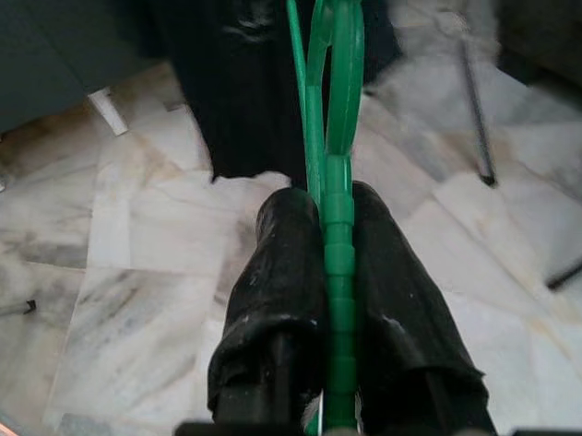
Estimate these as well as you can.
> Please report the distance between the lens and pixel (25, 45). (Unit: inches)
32.4
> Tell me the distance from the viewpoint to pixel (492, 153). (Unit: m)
0.937
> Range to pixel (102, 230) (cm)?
98.0
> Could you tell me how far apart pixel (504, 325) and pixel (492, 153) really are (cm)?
43.6
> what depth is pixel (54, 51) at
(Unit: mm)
851
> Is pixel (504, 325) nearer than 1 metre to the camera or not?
Yes
